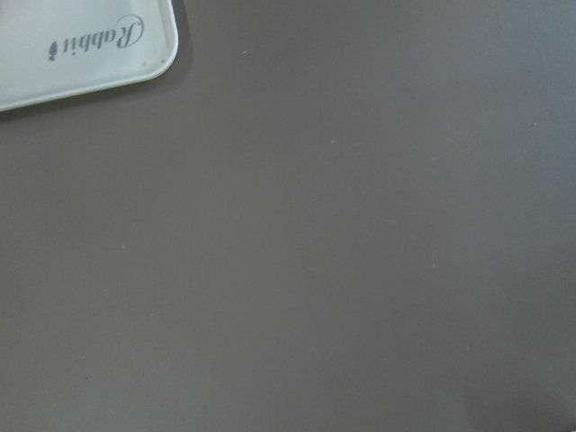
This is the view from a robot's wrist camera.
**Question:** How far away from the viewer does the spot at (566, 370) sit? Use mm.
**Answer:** About 392 millimetres.

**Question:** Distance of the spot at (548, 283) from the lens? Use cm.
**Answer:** Somewhere near 39 centimetres.

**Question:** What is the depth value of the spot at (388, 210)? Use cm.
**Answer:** I'd say 38 centimetres.

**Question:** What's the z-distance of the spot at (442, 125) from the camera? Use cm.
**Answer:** About 38 centimetres.

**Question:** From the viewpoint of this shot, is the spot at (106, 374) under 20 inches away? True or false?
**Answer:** true

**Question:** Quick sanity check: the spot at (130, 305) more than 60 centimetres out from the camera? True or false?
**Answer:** false

